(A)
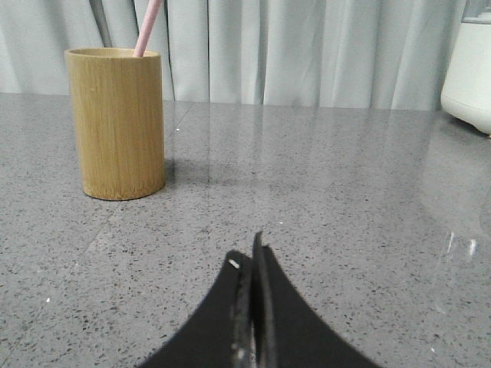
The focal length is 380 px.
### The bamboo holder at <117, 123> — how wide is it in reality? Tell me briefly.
I'd put it at 77 millimetres.

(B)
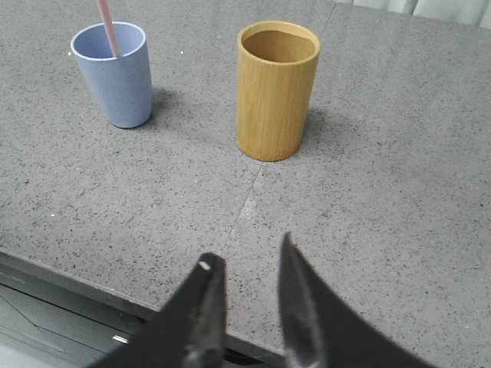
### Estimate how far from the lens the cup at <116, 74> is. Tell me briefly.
I'd say 401 millimetres.

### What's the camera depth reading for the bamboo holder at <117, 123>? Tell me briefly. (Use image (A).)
The bamboo holder at <117, 123> sits about 329 millimetres away.

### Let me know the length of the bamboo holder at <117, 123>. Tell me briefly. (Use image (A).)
Around 152 millimetres long.

